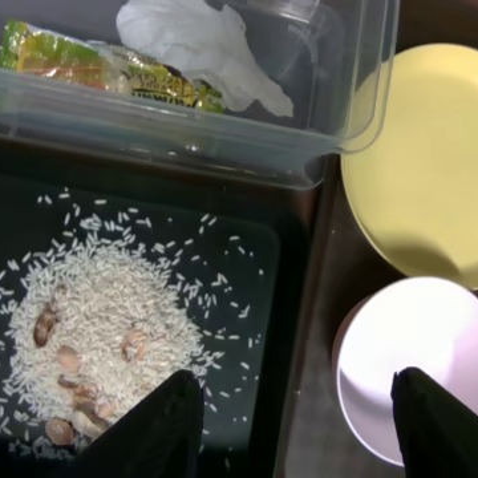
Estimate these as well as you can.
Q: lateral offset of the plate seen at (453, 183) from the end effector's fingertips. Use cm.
12.5 cm right.

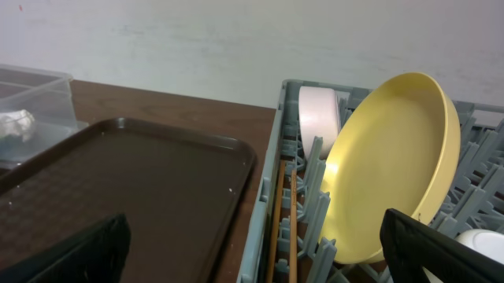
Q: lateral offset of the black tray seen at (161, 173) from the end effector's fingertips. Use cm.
13.1 cm left.

